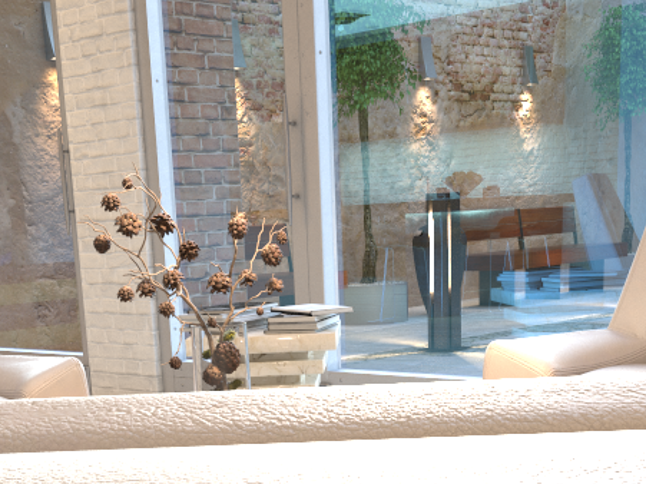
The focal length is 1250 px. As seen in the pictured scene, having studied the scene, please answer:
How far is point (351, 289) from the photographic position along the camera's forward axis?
535 centimetres

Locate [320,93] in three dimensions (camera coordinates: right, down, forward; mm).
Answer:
(-16, -567, 5365)

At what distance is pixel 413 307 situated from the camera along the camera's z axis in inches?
202

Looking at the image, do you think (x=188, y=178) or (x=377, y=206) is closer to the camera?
(x=377, y=206)

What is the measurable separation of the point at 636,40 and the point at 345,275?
4.92ft

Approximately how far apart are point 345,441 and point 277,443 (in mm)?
84

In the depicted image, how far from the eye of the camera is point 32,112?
22.2 feet

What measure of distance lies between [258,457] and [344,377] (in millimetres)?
4615

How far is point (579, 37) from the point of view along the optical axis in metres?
4.61

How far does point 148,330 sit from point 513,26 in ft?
7.54

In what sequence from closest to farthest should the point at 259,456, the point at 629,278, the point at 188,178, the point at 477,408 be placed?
the point at 259,456 < the point at 477,408 < the point at 629,278 < the point at 188,178

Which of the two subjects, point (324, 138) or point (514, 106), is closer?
point (514, 106)

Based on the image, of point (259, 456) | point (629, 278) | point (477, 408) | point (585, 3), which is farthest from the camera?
point (585, 3)

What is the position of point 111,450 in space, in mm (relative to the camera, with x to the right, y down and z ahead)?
(-134, 128, 783)

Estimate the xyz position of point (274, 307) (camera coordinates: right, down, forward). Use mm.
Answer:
(-172, 227, 4538)

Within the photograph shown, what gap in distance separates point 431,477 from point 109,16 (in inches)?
224

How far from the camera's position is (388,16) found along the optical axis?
517 centimetres

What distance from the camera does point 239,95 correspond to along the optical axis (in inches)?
226

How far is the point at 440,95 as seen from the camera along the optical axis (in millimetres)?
5013

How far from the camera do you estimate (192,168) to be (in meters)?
5.97

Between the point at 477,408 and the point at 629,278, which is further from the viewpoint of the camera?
the point at 629,278

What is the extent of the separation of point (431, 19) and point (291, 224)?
97cm

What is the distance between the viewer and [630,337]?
368 centimetres
